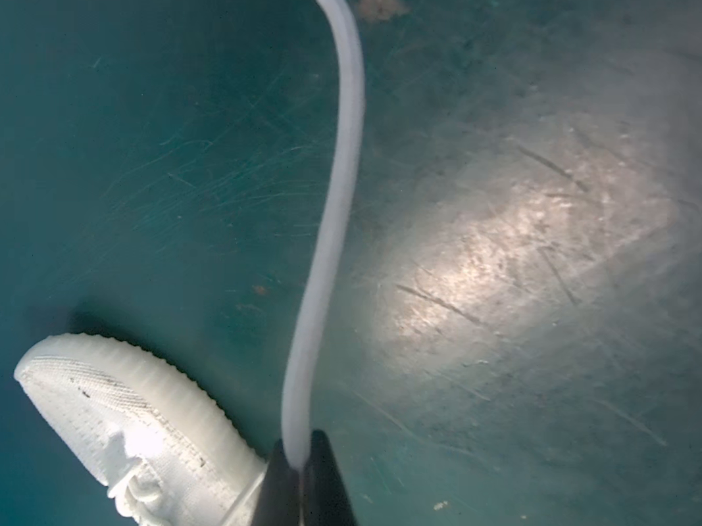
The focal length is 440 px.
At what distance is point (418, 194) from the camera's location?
6.95 inches

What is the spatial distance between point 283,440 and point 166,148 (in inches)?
5.64

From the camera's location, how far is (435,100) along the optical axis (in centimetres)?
15.5

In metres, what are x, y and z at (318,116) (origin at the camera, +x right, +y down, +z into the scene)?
(-0.013, -0.053, 0.166)

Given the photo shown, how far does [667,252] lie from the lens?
17.1cm

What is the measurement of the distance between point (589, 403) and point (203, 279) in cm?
18.5

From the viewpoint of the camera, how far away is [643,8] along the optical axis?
13.1 cm

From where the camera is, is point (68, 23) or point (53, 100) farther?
point (53, 100)

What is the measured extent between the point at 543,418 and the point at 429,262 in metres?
0.093

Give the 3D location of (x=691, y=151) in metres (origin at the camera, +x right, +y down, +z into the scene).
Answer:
(0.105, -0.034, 0.151)

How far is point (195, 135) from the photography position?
181mm

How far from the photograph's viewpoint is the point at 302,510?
0.078m

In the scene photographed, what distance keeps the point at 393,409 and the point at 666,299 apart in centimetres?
12.9

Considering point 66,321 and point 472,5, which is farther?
point 66,321

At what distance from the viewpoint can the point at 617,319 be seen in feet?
0.624

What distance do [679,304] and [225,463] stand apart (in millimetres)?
226

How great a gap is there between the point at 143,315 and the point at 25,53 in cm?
14.3

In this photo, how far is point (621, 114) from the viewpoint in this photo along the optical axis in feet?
0.486

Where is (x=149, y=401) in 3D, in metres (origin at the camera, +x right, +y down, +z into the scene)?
(-0.112, 0.070, 0.243)

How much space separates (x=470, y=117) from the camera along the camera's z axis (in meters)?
0.157

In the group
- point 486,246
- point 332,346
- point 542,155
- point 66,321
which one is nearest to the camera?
point 542,155

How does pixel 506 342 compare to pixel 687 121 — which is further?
pixel 506 342

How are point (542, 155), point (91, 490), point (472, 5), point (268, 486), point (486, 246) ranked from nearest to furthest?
point (268, 486), point (472, 5), point (542, 155), point (486, 246), point (91, 490)
